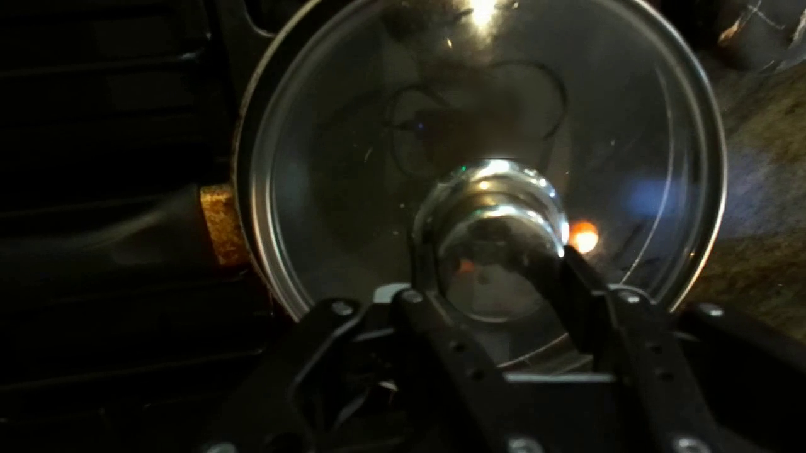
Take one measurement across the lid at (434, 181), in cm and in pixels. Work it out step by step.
Real span ≈ 19.7 cm
Endpoints: (238, 181), (725, 181)
Span in the image = 725 − 238 = 487 px
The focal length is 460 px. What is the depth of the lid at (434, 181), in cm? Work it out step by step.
Depth = focal length × real span / span in the image = 460 × 19.7 / 487 = 18.6 cm
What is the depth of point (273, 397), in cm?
8.8
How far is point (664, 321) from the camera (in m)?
0.121
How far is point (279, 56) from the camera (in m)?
0.163
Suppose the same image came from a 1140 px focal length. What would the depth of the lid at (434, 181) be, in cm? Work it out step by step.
Depth = focal length × real span / span in the image = 1140 × 19.7 / 487 = 46.1 cm
